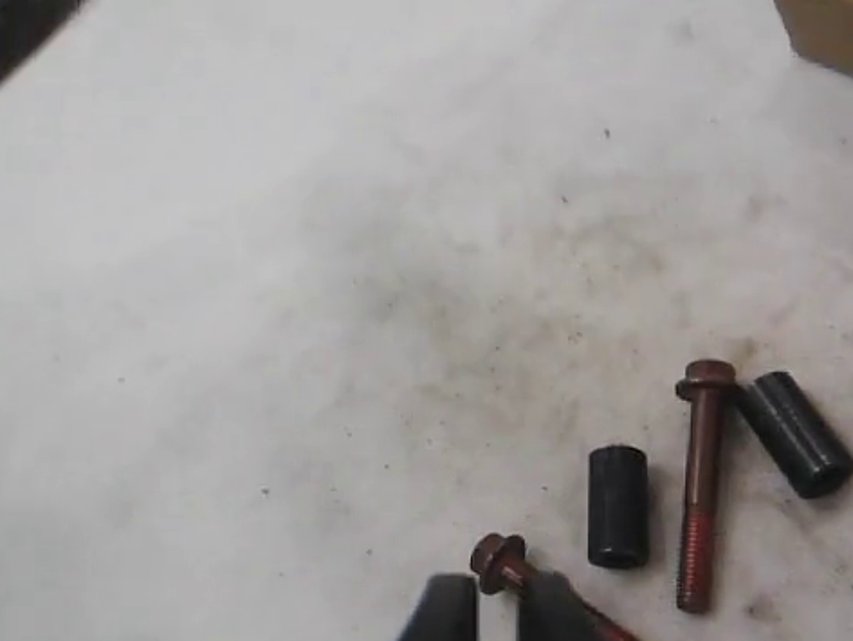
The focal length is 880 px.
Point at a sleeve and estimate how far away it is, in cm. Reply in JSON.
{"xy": [617, 506], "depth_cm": 25.8}
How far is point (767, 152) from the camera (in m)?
0.31
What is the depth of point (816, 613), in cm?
23.5
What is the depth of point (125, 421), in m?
0.40
